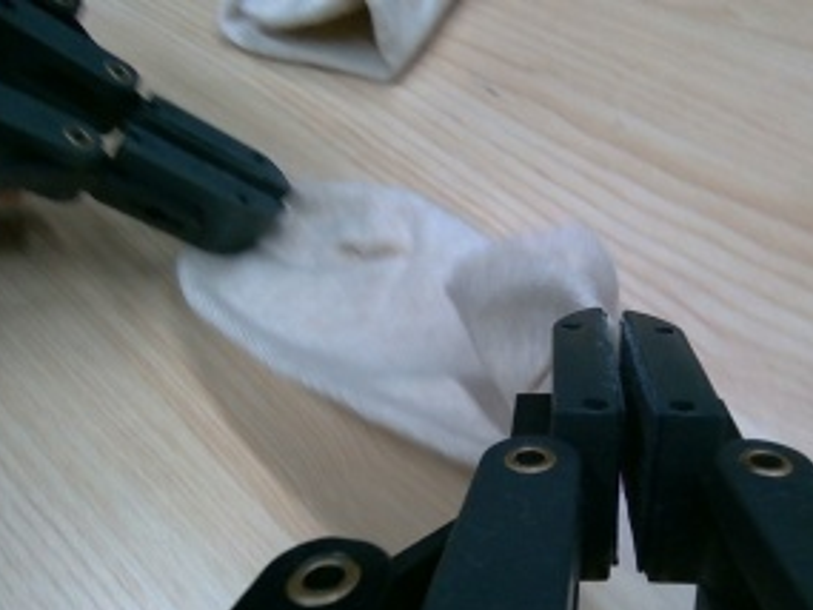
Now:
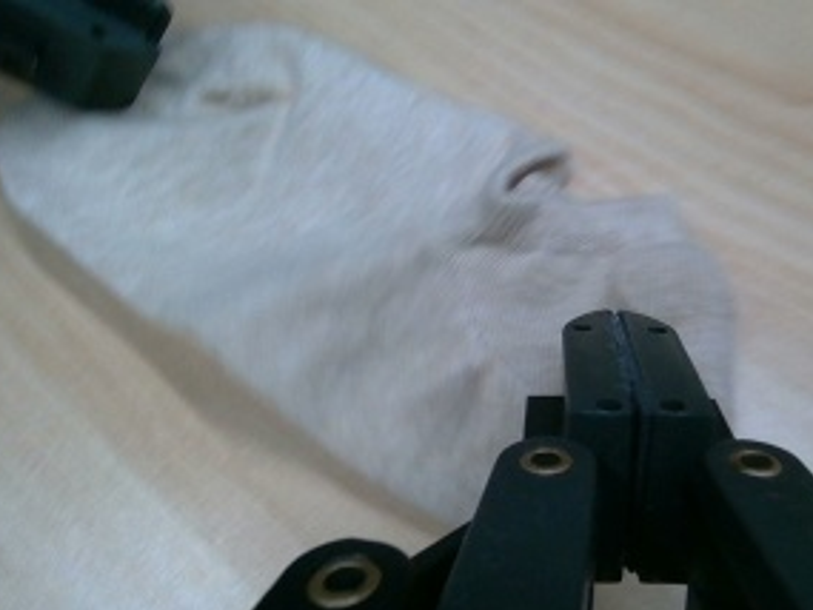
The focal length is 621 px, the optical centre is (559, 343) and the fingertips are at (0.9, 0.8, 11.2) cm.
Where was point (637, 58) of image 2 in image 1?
[678, 196]
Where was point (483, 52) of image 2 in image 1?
[552, 193]
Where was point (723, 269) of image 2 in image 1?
[760, 368]
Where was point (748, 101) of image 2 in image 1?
[773, 230]
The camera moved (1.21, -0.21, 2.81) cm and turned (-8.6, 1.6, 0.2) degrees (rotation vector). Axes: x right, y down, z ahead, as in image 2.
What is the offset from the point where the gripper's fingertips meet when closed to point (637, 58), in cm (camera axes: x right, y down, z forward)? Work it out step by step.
In image 1: (678, 196)
Lens distortion: small
Without the rotation = (678, 196) rotated by (8.6, -1.6, -0.2) degrees = (665, 94)
Shift in y = 94 - 58 = 36 px
Pixels from centre = 94 - 343 = -249 px
Depth = (focal length · move down - pixels from centre · move ahead) / shift = (621 · (-0.21) - (-249) · 2.81) / 36 = (-130.41 - (-699.69)) / 36 = 569.28 / 36 = 15.8 cm
Right of the camera = (x - centre x) · depth / focal length = (637 - 559) · 15.8 / 621 = 2.0 cm
Down from the camera = (y - centre y) · depth / focal length = (58 - 343) · 15.8 / 621 = -7.3 cm
From the fingertips = (right, down, depth) - fingertips = (2.0, -7.3, 15.8) - (0.9, 0.8, 11.2) = (1.1, -8.1, 4.6) cm
Between the fingers? no
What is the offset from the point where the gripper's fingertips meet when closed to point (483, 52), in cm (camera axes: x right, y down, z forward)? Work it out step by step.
In image 1: (552, 193)
Lens distortion: small
Without the rotation = (552, 193) rotated by (8.6, -1.6, -0.2) degrees = (533, 90)
Shift in x = 533 - 483 = 50 px
Pixels from centre = 533 - 559 = -26 px
Depth = (focal length · move right - pixels from centre · move ahead) / shift = (621 · 1.21 - (-26) · 2.81) / 50 = (751.41 - (-73.06)) / 50 = 824.47 / 50 = 16.5 cm
Right of the camera = (x - centre x) · depth / focal length = (483 - 559) · 16.5 / 621 = -2.0 cm
Down from the camera = (y - centre y) · depth / focal length = (52 - 343) · 16.5 / 621 = -7.7 cm
From the fingertips = (right, down, depth) - fingertips = (-2.0, -7.7, 16.5) - (0.9, 0.8, 11.2) = (-2.9, -8.5, 5.3) cm
Between the fingers? no
